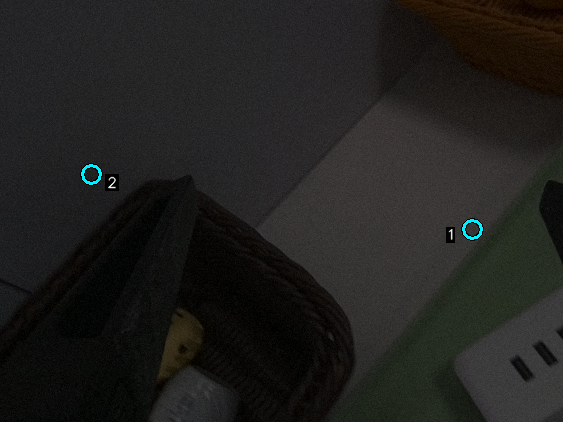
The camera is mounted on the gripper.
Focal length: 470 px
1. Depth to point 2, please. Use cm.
about 30.1 cm
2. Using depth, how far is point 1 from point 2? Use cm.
about 25.1 cm
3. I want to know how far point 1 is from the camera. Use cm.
about 31.2 cm
